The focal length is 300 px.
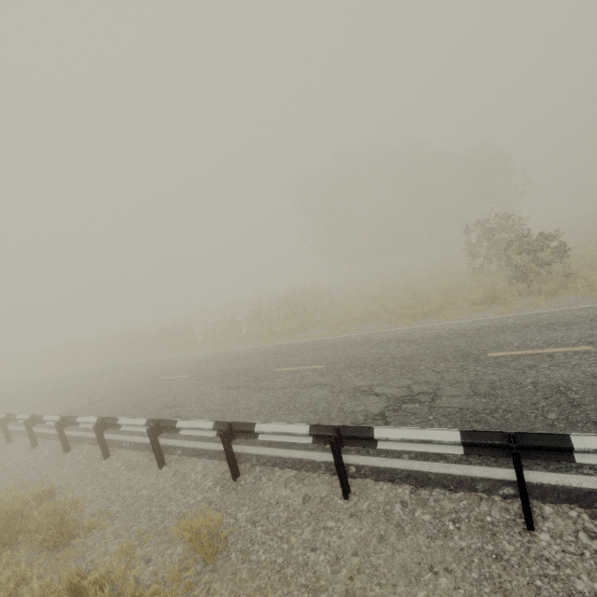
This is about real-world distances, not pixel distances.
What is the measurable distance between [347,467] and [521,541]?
7.00ft

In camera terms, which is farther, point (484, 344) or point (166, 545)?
point (484, 344)

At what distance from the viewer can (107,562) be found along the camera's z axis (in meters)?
3.97

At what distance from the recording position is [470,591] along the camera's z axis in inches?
106

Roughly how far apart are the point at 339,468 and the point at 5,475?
909 centimetres

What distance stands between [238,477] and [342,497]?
195 cm

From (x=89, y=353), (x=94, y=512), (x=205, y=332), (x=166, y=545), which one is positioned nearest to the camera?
(x=166, y=545)

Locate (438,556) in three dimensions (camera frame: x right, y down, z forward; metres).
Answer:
(1.43, 2.63, 3.05)

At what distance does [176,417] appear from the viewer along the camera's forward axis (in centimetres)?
793

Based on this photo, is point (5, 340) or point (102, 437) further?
point (5, 340)

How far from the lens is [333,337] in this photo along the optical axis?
1238 centimetres

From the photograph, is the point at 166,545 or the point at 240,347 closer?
the point at 166,545

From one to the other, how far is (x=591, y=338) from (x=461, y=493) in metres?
5.14

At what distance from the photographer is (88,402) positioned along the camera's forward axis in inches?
460

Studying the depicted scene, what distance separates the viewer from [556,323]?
25.0ft

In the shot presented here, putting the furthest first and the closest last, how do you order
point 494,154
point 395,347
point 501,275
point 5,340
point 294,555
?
1. point 5,340
2. point 494,154
3. point 501,275
4. point 395,347
5. point 294,555
